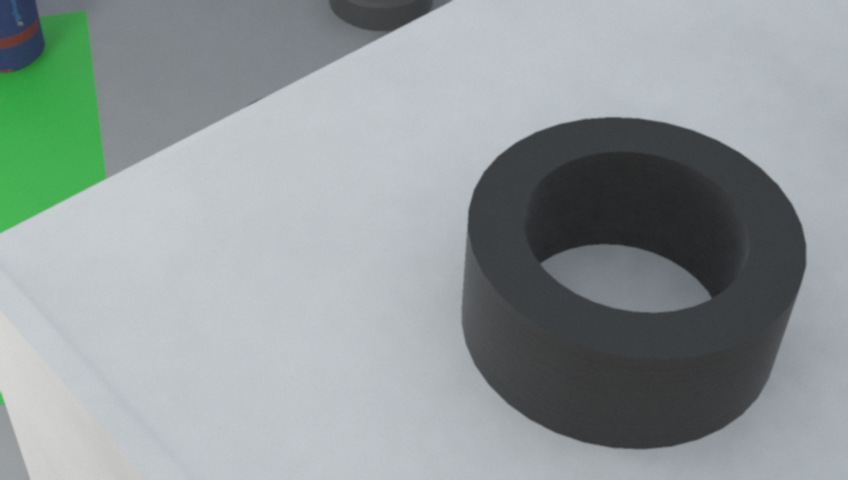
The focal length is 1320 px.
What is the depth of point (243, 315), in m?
0.479
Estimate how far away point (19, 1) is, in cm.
121.6
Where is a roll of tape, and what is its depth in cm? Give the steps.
Pixel: (607, 350)
Opposite edges: (464, 271), (797, 295)
Size in the image = √((797 - 464)² + (295 - 271)²) = 334 px
Physical size ≈ 10.8 cm
Depth = focal length · physical size / size in the image = 1320 · 10.8 / 334 = 42.7 cm
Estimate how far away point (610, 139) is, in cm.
47.8
